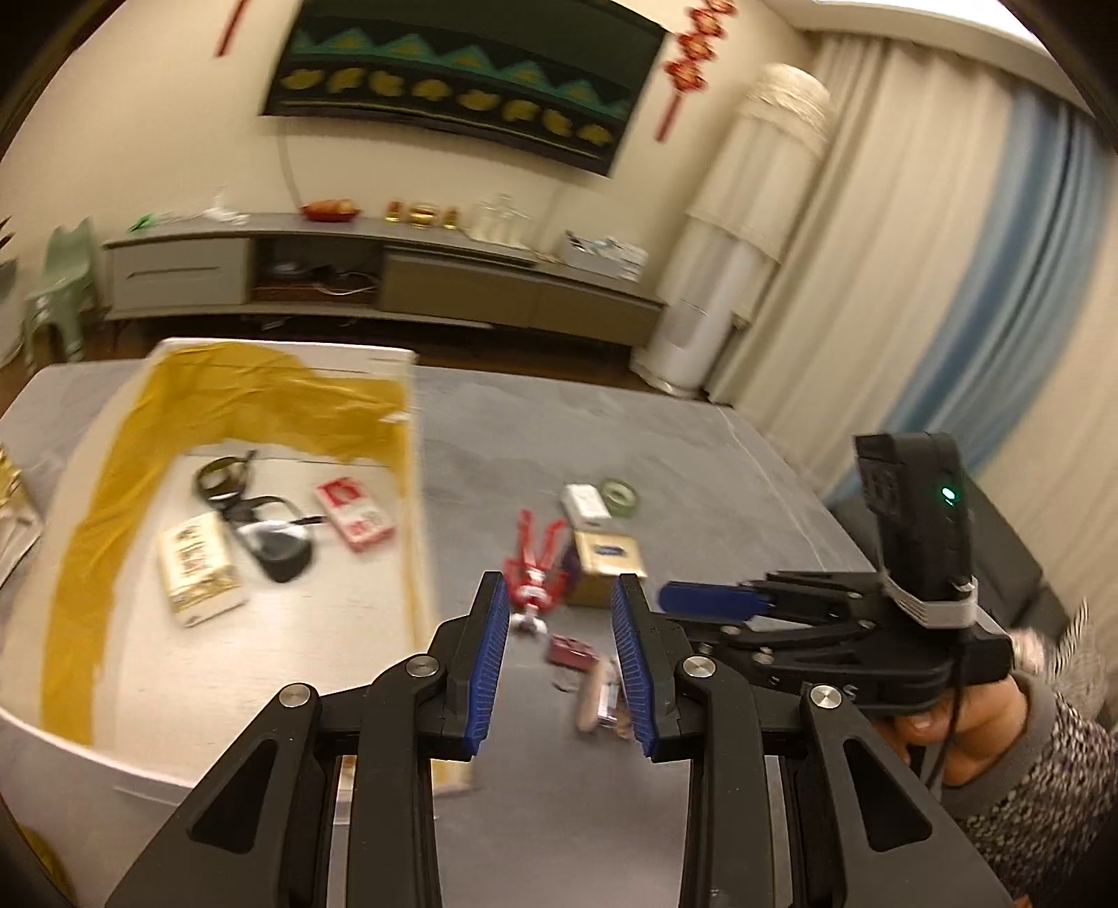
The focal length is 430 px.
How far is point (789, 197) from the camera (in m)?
1.37
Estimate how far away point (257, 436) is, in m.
0.32
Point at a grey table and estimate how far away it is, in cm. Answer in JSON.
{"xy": [699, 455], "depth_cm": 62.1}
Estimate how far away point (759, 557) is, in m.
0.47
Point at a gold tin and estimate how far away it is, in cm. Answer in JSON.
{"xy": [604, 566], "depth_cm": 31.6}
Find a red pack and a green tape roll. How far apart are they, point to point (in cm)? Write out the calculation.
Red pack: pixel (352, 513), depth ≈ 30.9 cm
Green tape roll: pixel (619, 498), depth ≈ 46.6 cm
Offset in the image plane ≈ 22.8 cm
Depth offset = 46.6 − 30.9 = 15.7 cm
Straight-line distance = √(offset in the image plane² + depth offset²) = √(22.8² + 15.7²) = 27.7 cm
